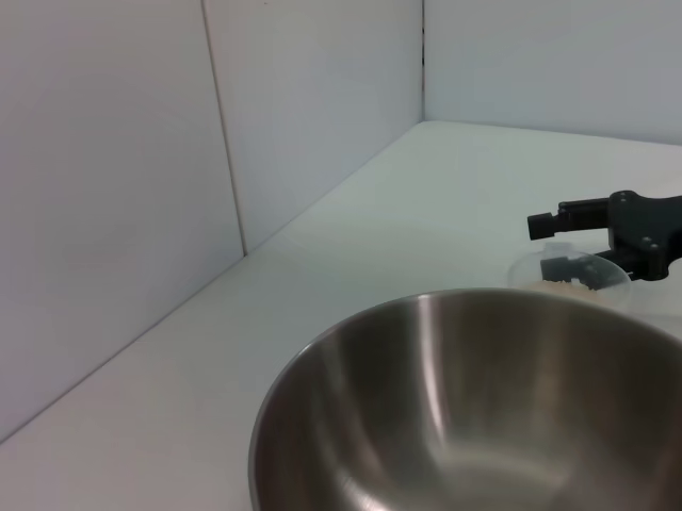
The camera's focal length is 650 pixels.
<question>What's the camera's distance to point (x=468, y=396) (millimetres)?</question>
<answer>By my estimate, point (x=468, y=396) is 376 millimeters from the camera.</answer>
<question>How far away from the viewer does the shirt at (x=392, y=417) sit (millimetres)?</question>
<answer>I can't spot any shirt.</answer>
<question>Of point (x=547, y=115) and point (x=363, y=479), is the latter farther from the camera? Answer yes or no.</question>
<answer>no</answer>
